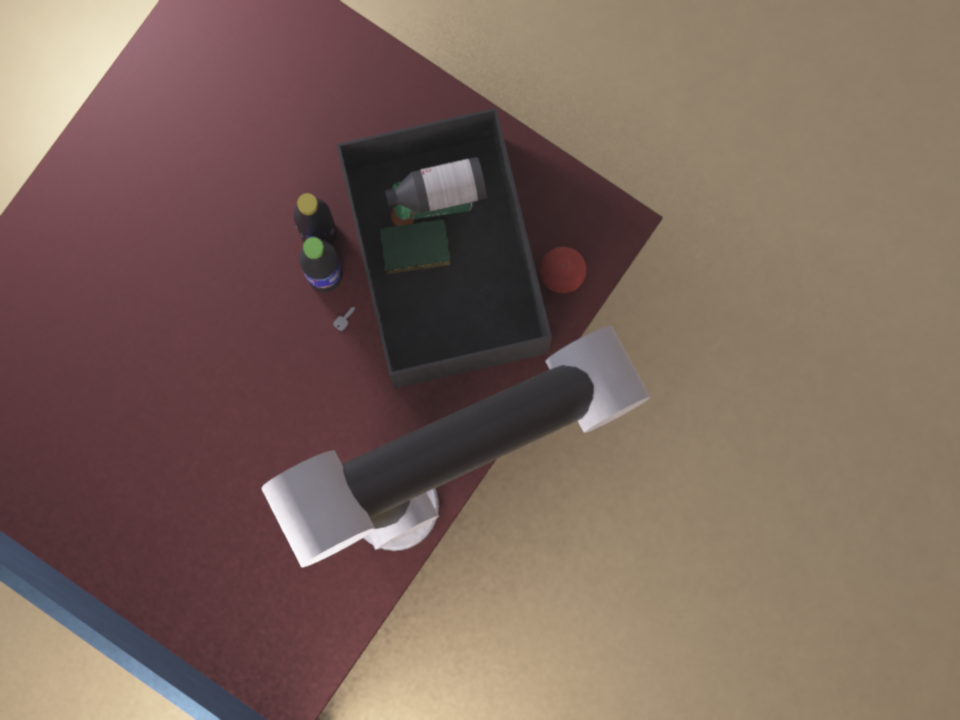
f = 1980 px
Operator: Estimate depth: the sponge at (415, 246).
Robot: Approx. 10.6ft
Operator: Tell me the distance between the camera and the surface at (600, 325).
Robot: Approx. 12.8ft
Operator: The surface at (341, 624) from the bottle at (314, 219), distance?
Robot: Approx. 2.1ft
